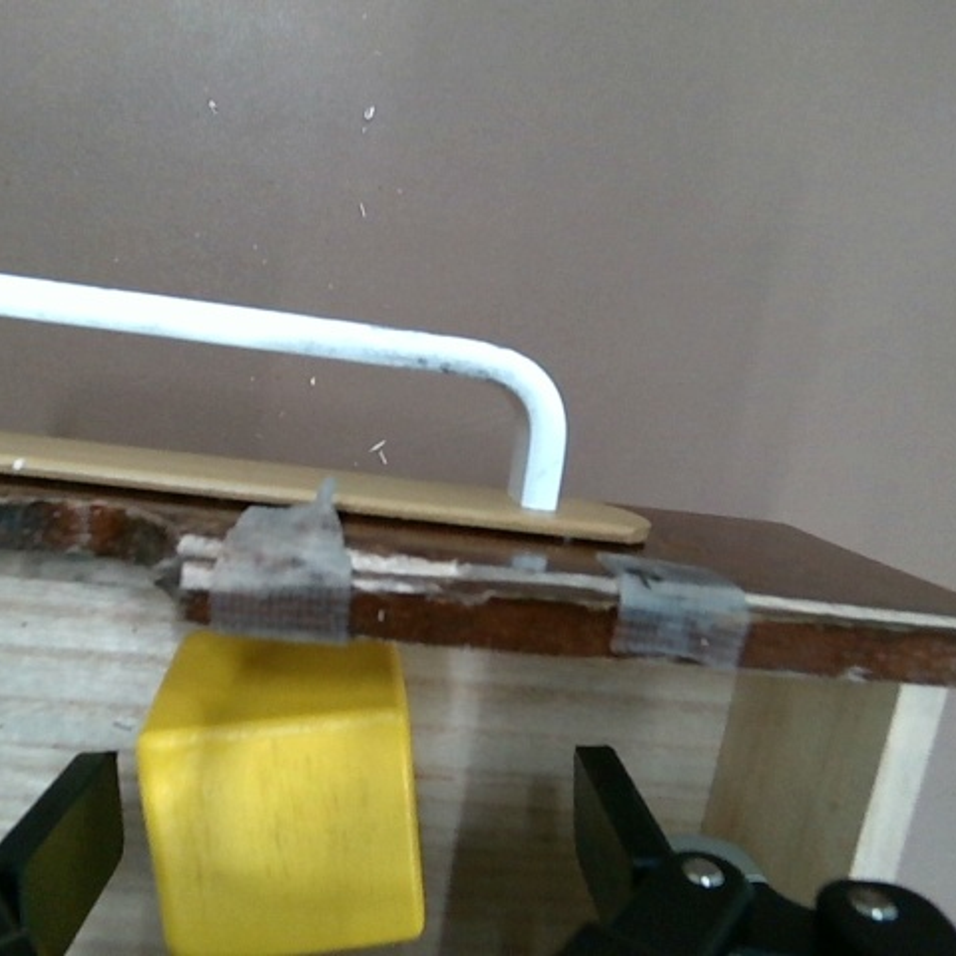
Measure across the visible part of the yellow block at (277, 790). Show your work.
Physical size ~ 4.7 cm
Endpoints: (143, 801), (413, 779)
Size in the image = sqrt((413 - 143)**2 + (801 - 779)**2) = 271 px
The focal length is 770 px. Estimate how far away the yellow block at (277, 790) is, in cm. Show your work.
Depth = focal length * physical size / size in the image = 770 * 4.7 / 271 = 13.4 cm
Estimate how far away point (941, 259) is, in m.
0.30
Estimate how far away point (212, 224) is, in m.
0.27
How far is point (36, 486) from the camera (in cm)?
12.6
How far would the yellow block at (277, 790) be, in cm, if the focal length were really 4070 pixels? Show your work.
Depth = focal length * physical size / size in the image = 4070 * 4.7 / 271 = 70.6 cm
